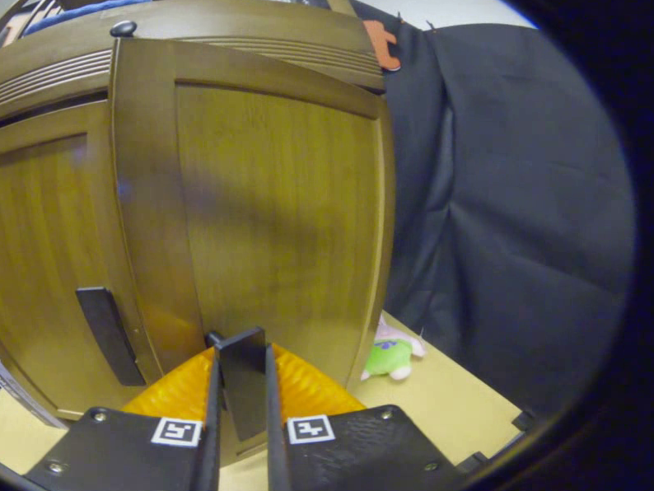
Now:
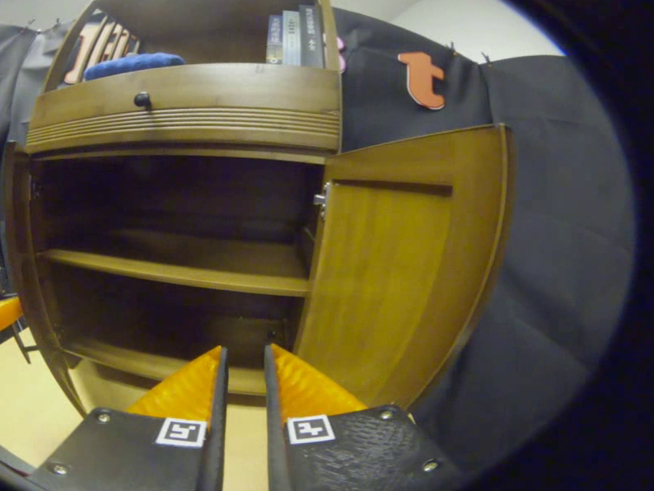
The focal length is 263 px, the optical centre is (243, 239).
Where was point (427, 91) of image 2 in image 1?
[385, 54]
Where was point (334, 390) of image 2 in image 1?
on the gripper
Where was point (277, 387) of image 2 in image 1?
on the gripper
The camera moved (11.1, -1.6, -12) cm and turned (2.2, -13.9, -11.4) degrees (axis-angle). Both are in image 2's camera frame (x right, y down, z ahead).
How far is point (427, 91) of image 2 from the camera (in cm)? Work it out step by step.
Match in image 1: (385, 54)
Lens distortion: too large to triangulate
Depth ≈ 58.3 cm
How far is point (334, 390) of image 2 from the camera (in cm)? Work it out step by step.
Match in image 1: it moves with the camera, so can't triangulate
Depth ≈ 9.0 cm
